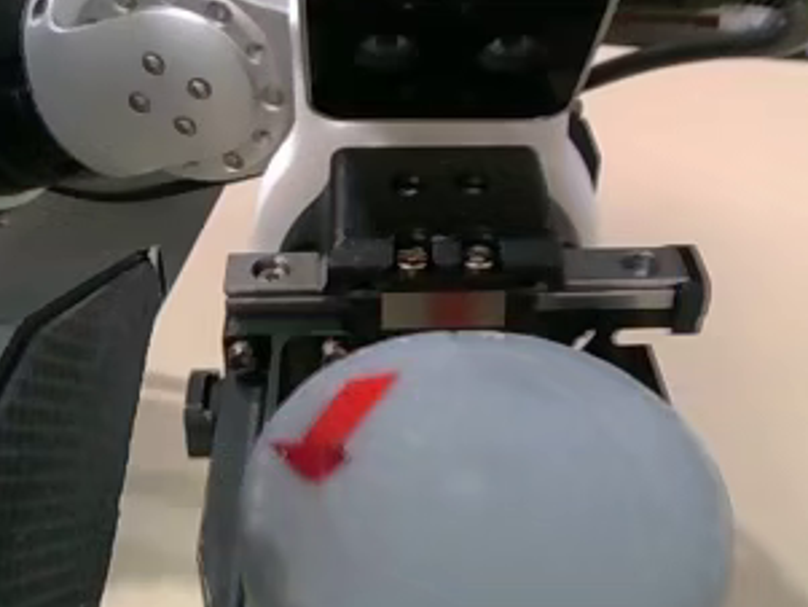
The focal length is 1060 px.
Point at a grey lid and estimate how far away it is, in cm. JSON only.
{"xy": [511, 549], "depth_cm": 9.5}
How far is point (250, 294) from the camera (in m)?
0.16
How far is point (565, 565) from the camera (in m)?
0.10
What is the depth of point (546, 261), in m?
0.16
